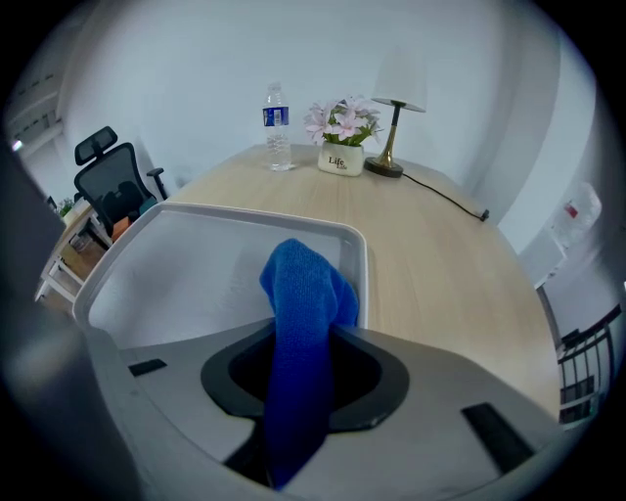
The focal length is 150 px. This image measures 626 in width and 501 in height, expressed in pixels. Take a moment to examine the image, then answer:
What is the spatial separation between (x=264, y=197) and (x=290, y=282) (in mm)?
232

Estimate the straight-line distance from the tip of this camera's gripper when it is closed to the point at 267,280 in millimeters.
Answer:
40

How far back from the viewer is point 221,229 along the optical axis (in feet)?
0.619

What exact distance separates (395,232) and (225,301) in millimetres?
251

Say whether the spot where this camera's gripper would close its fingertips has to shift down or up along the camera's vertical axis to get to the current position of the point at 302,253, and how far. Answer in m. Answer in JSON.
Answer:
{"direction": "up", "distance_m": 0.048}

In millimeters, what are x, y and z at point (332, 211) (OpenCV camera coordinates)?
(39, -62, 248)

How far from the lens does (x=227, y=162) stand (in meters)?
0.453

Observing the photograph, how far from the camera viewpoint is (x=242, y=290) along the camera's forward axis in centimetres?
13.3

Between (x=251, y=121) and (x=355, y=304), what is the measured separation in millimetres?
887

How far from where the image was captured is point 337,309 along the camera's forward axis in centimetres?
10.6

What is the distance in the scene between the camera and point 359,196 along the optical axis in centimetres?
29.2

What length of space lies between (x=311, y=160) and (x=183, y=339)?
1.714 feet

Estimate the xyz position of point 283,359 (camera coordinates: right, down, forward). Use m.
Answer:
(-0.014, 0.060, 0.067)

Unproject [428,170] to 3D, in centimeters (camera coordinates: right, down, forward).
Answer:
(55.5, -35.8, 53.1)

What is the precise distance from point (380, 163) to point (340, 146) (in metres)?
0.169

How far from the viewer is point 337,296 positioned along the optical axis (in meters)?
0.108

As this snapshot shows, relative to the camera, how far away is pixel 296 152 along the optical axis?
0.529 m

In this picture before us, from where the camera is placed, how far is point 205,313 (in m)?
0.114

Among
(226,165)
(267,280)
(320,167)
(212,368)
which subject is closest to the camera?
(212,368)

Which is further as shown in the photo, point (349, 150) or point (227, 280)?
point (349, 150)

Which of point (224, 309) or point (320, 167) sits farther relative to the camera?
point (320, 167)

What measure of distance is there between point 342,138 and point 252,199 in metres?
0.224

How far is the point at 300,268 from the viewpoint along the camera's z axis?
0.333 feet

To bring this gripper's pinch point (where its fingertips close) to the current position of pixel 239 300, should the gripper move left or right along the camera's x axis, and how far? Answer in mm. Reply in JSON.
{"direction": "left", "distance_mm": 58}

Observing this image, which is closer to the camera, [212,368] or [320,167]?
[212,368]

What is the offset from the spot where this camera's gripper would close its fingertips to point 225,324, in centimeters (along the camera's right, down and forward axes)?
(-6.6, 1.4, 0.3)

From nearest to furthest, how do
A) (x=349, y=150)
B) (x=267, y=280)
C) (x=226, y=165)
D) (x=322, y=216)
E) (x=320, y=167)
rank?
(x=267, y=280), (x=322, y=216), (x=349, y=150), (x=320, y=167), (x=226, y=165)
